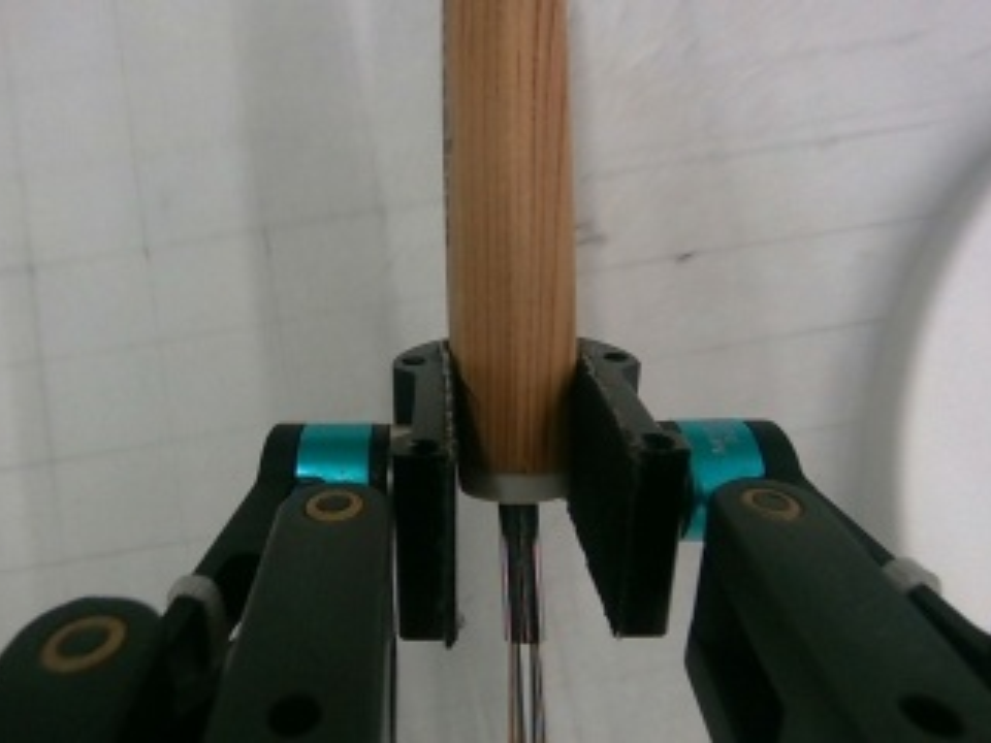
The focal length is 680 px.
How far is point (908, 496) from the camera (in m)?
0.12
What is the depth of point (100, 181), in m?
0.14
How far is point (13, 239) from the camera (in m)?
0.13
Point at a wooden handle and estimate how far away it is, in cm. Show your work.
Location: (506, 35)
Endpoints: (451, 251), (572, 248)
Size in pixels = sqrt((572 - 451)^2 + (251 - 248)^2) = 121 px
Real size: about 1.5 cm
Distance from the camera = focal length * real size / size in pixels = 680 * 1.5 / 121 = 8.4 cm
